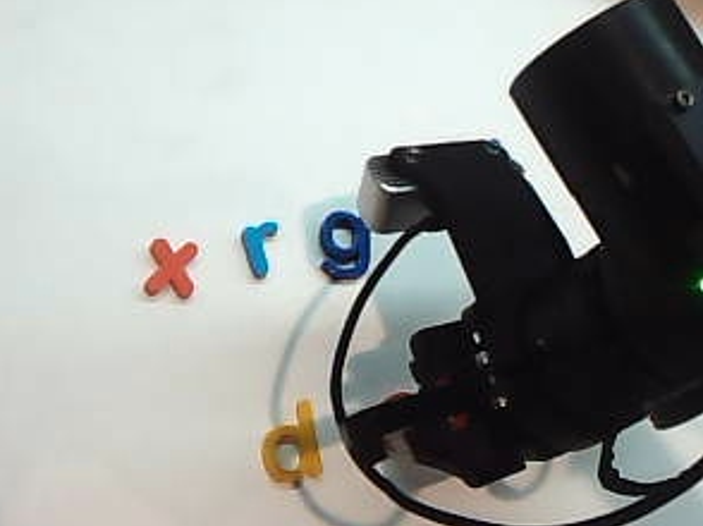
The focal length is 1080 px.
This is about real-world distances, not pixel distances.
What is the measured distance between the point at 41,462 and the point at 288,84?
0.655 feet

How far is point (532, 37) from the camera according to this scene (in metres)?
0.573

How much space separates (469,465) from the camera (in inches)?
15.09

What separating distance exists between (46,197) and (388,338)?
158 millimetres

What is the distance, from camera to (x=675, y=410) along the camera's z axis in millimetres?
341

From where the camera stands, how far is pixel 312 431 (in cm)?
47.2

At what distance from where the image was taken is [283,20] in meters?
0.535

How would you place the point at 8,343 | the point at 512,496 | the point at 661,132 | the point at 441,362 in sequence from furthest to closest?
the point at 512,496 → the point at 8,343 → the point at 441,362 → the point at 661,132

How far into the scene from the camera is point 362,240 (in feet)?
1.653

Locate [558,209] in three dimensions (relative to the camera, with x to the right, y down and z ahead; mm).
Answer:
(104, -27, 542)

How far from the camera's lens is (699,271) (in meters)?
0.301

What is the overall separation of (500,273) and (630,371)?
65mm

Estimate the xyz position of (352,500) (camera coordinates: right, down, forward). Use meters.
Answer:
(0.001, 0.100, 0.470)

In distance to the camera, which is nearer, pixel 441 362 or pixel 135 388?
pixel 441 362

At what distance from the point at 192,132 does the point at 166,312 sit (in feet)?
0.279

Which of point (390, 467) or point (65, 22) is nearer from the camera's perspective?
point (390, 467)

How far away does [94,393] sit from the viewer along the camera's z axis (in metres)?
0.459

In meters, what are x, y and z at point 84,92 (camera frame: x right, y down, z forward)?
(-0.117, -0.077, 0.499)

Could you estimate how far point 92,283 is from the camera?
47.2 centimetres

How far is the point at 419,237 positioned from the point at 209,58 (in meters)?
0.130

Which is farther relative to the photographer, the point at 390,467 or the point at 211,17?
the point at 211,17

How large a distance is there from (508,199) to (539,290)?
4.6 centimetres

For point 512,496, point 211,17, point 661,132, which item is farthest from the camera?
point 211,17
